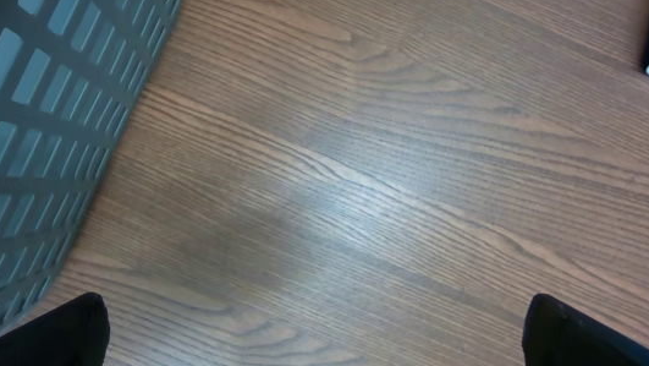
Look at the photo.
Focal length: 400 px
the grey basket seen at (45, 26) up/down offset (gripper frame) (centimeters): up: 5.5
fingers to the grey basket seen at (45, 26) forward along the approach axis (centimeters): 11.8
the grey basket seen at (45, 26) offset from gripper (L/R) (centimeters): left: 11.9
